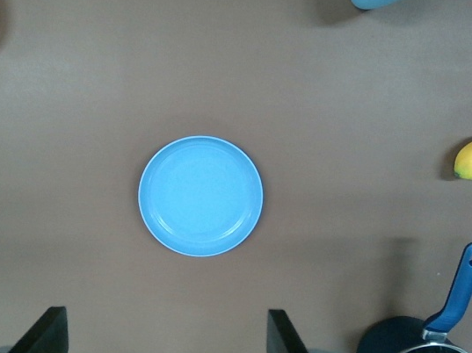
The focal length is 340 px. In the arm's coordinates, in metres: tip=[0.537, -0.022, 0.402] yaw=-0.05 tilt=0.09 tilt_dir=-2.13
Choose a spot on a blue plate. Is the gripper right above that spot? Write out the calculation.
Blue plate: at (201, 188)
Spot straight below the gripper: (194, 183)
Offset right in the picture ≈ 0.012 m
Offset up in the picture ≈ -0.007 m
Picture right, in the arm's axes = (cos(yaw), sin(yaw)) = (cos(-0.05), sin(-0.05)) = (0.999, -0.050)
Picture up, in the arm's axes = (-sin(yaw), cos(yaw)) = (0.050, 0.999)
Move = offset right * picture right + offset up * picture up = 0.012 * (0.999, -0.050) + (-0.007) * (0.050, 0.999) = (0.012, -0.008) m
Target = tip + move = (0.537, -0.022) + (0.012, -0.008) = (0.549, -0.030) m
Length of the move = sqrt(0.012^2 + (-0.008)^2) = 0.014 m
Lined up (within 0.02 m)? 0.014 < 0.02, so yes
